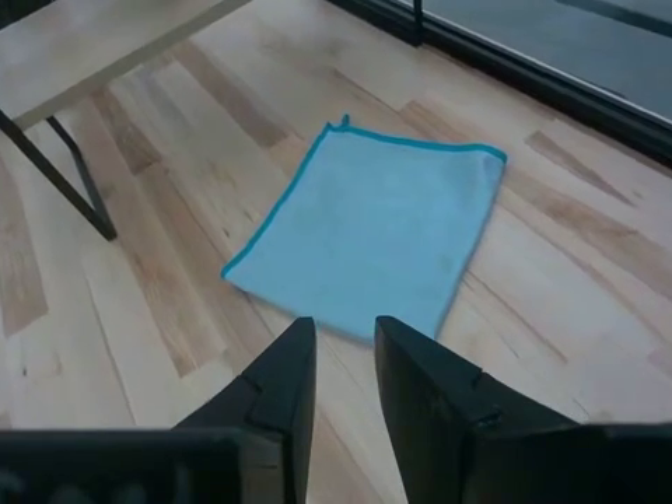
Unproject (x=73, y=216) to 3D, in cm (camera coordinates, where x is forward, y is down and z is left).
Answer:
(48.2, -4.0, 29.2)

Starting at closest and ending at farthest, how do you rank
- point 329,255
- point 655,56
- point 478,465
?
1. point 478,465
2. point 329,255
3. point 655,56

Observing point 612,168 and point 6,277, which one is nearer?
point 612,168

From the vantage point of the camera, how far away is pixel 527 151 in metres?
0.41

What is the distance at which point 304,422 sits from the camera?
0.260 feet

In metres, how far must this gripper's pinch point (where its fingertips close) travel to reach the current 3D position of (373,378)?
0.22

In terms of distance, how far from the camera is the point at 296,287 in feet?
1.20

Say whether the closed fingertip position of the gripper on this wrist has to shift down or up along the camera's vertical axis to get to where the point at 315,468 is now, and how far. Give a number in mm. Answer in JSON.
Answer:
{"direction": "down", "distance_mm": 121}

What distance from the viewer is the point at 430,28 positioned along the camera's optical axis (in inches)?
20.38

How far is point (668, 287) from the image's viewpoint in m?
0.32

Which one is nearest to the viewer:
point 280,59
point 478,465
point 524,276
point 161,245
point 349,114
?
point 478,465

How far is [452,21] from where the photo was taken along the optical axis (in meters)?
0.52

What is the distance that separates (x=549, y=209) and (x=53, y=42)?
455 millimetres

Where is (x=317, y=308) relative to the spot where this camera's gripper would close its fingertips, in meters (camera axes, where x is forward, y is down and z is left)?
(0.243, 0.025, 0.017)

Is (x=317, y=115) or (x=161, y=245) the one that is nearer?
(x=161, y=245)

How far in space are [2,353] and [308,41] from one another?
1.612 ft

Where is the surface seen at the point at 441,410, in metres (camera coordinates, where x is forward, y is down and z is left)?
(0.073, 0.025, -0.017)

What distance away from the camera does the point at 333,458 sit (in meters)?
0.29

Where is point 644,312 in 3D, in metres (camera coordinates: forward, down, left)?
(0.311, 0.040, -0.201)

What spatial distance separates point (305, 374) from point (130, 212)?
17.64 inches

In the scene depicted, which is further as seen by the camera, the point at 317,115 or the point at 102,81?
the point at 317,115

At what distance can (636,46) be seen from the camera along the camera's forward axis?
161.0 cm

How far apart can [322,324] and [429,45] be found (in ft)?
1.17

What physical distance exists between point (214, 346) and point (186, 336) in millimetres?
29

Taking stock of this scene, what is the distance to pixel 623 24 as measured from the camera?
1.67 m

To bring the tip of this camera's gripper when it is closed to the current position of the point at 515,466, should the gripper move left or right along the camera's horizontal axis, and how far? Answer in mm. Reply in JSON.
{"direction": "right", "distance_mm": 19}

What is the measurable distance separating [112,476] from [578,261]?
361 millimetres
